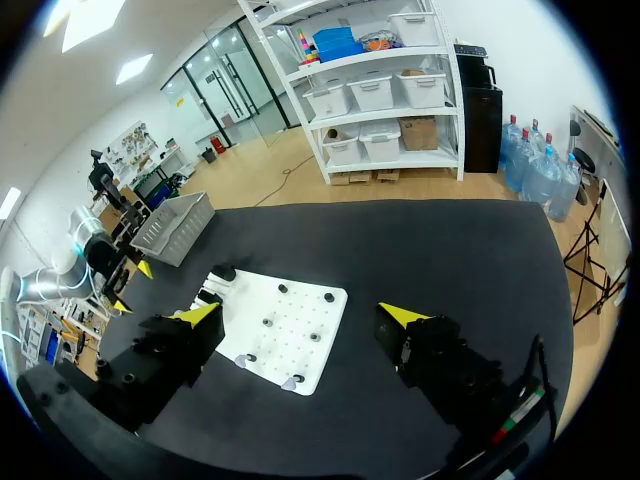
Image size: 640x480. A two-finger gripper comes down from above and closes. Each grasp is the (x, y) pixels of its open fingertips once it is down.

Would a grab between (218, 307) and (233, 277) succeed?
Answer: No

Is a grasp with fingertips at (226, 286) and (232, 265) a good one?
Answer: Yes

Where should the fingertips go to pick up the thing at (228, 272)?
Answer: [[218, 288], [233, 260]]

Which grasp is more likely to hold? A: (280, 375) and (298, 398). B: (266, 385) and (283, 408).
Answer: A

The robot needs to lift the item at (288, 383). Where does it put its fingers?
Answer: [[286, 374], [302, 392]]

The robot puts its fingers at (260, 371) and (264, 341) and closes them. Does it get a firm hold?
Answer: No

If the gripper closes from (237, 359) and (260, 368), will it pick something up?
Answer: Yes

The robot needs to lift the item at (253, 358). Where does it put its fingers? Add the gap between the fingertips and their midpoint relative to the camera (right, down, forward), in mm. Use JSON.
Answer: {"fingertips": [[239, 378], [259, 343]], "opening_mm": 65, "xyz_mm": [-83, 182, 255]}

